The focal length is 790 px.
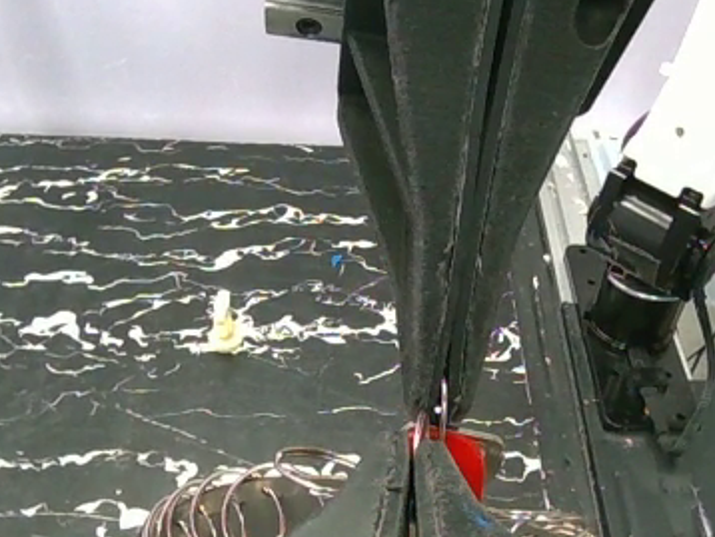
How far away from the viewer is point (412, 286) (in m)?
0.148

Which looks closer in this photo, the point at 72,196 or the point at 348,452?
the point at 348,452

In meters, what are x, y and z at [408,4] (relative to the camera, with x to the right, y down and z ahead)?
(0.008, -0.040, 0.125)

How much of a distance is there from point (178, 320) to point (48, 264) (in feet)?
0.421

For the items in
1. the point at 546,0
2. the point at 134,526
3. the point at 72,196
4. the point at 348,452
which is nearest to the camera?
the point at 546,0

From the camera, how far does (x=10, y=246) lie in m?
0.665

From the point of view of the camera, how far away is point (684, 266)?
1.613 feet

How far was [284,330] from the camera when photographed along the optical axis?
59.4 centimetres

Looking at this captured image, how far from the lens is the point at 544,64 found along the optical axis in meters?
0.129

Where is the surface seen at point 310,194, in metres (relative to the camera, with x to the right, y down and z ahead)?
(-0.041, -0.065, 0.728)

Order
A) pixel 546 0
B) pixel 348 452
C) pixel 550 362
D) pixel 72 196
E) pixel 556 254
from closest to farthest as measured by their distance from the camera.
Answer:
pixel 546 0 < pixel 348 452 < pixel 550 362 < pixel 556 254 < pixel 72 196

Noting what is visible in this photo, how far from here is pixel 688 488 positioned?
19.19 inches

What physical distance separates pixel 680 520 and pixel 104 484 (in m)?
0.364

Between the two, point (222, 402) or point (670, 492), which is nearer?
point (670, 492)

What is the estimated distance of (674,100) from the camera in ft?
1.533

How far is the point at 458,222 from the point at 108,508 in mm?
406

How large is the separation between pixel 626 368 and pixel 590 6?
18.61 inches

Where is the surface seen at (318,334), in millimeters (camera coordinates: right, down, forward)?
(-29, 50, 590)

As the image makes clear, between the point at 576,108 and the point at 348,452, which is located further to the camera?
the point at 348,452

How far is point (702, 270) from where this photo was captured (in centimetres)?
48.9

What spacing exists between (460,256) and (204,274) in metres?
0.519

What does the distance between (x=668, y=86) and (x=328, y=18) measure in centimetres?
35.2

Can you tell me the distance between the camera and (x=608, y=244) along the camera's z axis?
51.6 cm
